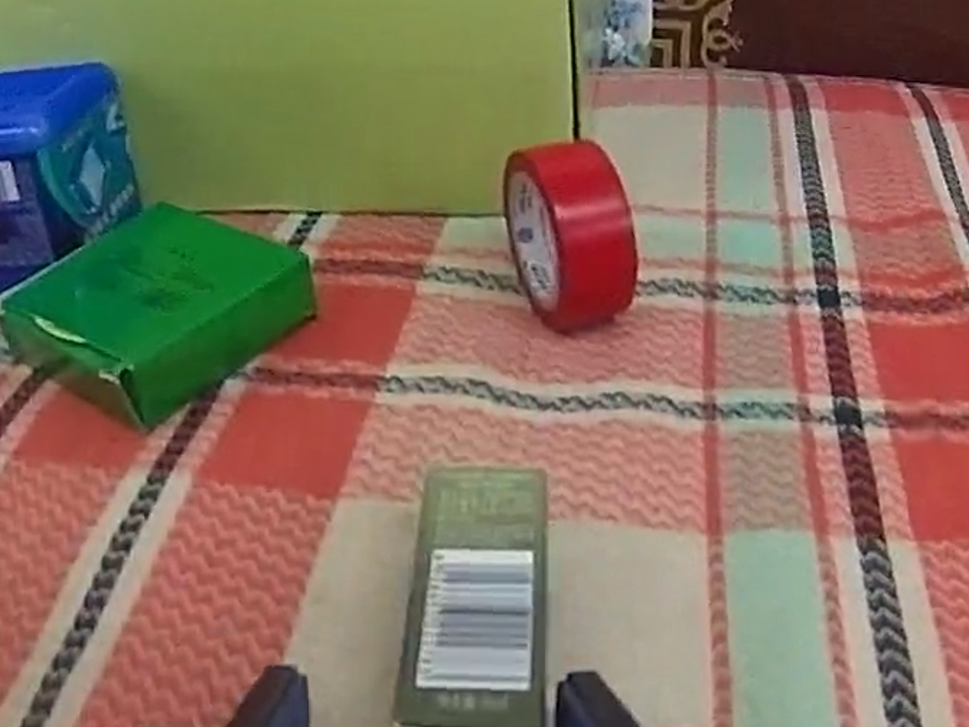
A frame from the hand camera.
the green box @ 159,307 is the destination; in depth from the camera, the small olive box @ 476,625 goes farther
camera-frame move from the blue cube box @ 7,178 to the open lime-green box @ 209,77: 2 in to the right, 1 in up and 1 in forward
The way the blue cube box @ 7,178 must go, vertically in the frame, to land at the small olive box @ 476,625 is down.
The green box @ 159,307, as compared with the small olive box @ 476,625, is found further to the left in the image.
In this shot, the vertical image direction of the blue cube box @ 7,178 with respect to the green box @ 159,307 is up.
